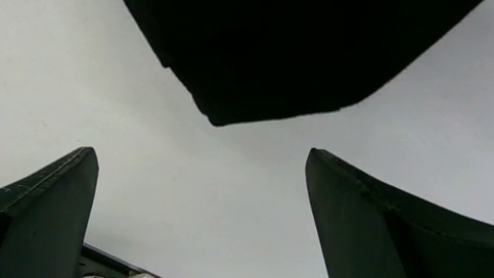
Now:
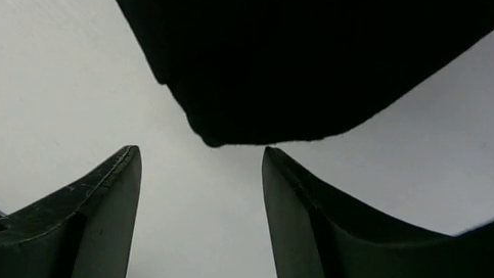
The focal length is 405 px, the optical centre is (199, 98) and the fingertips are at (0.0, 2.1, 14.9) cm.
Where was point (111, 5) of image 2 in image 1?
out of view
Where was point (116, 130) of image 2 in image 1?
[110, 108]
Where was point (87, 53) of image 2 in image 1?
[77, 35]
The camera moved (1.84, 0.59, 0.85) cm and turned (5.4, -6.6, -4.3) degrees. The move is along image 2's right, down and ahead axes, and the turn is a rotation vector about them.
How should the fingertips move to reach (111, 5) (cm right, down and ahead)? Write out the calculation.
Same point in image 1: out of view, so can't triangulate
Estimated depth: about 17.1 cm
Right of the camera = (x - centre x) * depth / focal length = (111 - 199) * 17.1 / 405 = -3.7 cm
Down from the camera = (y - centre y) * depth / focal length = (5 - 98) * 17.1 / 405 = -3.9 cm
Offset = (right, down, depth) - fingertips = (-3.7, -3.9, 17.1) - (0.0, 2.1, 14.9) = (-3.7, -6.0, 2.2) cm
Between the fingers? no
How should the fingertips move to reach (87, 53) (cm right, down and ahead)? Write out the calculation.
Same point in image 1: (77, 35)
Lens distortion: small
Corrected for the turn = (77, 35) rotated by (-5.4, 6.6, 4.3) degrees = (131, 68)
Parallax in x = 131 - 87 = 44 px
Pixels from centre = 131 - 199 = -68 px
Depth = (focal length * move right - pixels from centre * move ahead) / parallax = (405 * 1.84 - (-68) * 0.85) / 44 = (745.2 - (-57.8)) / 44 = 803 / 44 = 18.2 cm
Right of the camera = (x - centre x) * depth / focal length = (87 - 199) * 18.2 / 405 = -5.0 cm
Down from the camera = (y - centre y) * depth / focal length = (53 - 98) * 18.2 / 405 = -2.0 cm
Offset = (right, down, depth) - fingertips = (-5.0, -2.0, 18.2) - (0.0, 2.1, 14.9) = (-5.0, -4.1, 3.3) cm
Between the fingers? no
